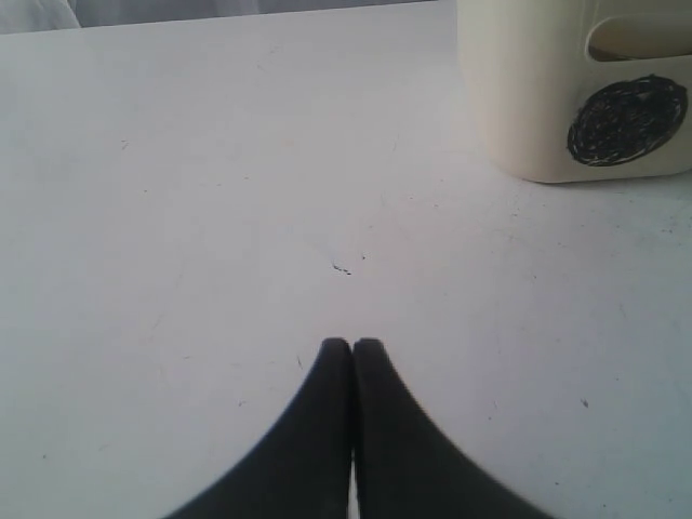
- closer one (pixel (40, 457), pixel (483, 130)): pixel (40, 457)
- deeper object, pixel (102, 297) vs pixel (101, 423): pixel (102, 297)
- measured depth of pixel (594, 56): 30.0 cm
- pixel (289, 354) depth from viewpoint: 29.1 cm
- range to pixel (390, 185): 39.5 cm
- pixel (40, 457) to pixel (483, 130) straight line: 34.2 cm
